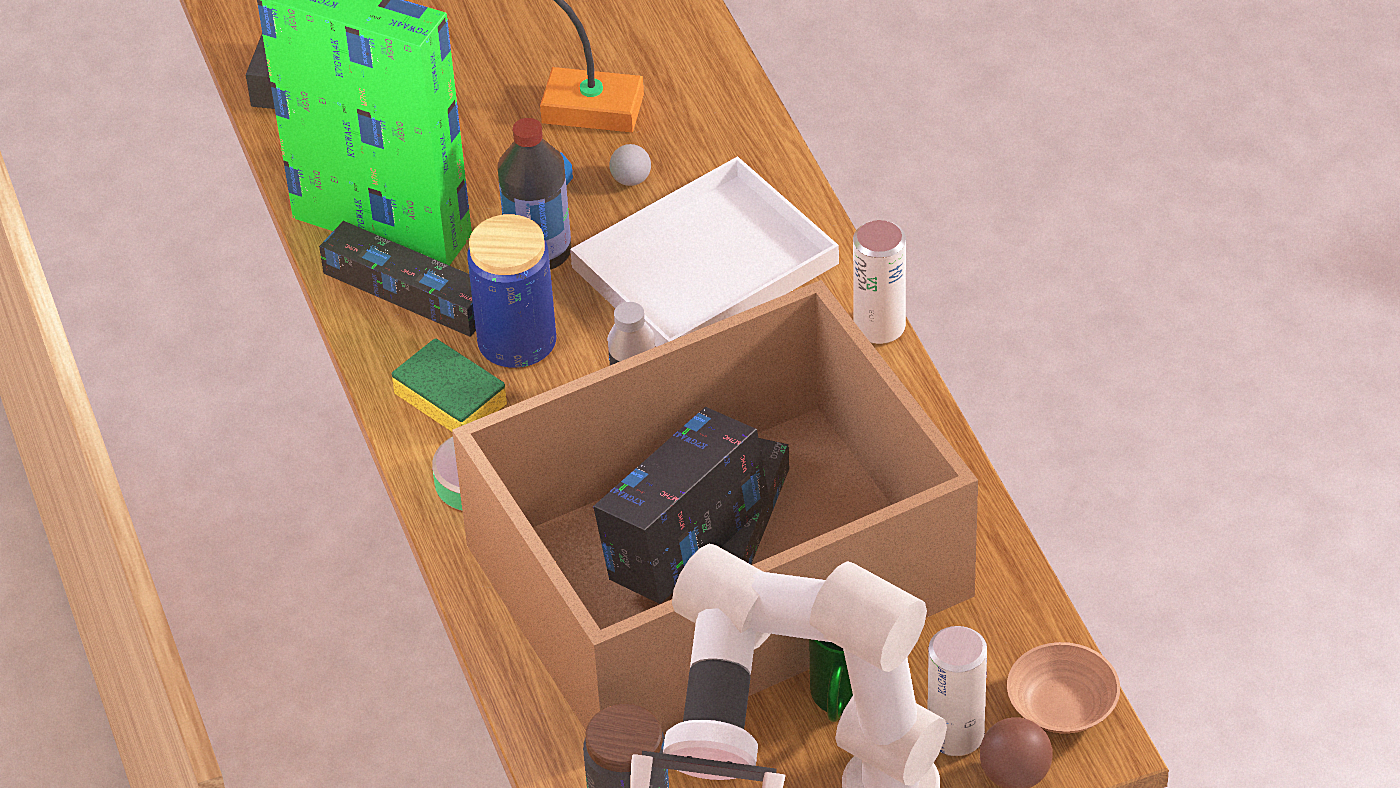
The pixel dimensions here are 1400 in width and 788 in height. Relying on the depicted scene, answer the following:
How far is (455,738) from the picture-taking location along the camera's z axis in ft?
14.040

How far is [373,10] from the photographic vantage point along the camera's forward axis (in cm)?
366.0

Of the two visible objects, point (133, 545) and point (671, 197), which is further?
point (671, 197)

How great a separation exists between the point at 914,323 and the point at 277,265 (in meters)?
0.844

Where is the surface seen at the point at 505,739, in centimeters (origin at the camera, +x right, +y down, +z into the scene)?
(-18.2, 32.4, 342.8)

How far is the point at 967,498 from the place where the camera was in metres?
3.411

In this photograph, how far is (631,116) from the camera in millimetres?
3963

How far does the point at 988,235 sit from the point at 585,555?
4.528 ft

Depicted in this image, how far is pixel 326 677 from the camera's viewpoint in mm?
4348

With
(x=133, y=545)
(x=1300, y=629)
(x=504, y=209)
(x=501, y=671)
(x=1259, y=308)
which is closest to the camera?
(x=133, y=545)

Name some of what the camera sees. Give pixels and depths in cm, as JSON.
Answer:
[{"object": "ball", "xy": [630, 165], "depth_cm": 389.4}, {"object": "box", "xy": [369, 119], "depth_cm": 373.6}]

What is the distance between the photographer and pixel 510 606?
3.520 meters

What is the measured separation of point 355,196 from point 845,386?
59.3 centimetres

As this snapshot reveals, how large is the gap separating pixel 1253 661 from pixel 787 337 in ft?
3.239

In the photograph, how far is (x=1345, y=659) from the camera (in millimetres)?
4311

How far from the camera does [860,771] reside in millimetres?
3345

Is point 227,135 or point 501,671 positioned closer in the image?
point 501,671

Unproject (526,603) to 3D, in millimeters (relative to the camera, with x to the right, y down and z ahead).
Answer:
(-164, 198, 3456)
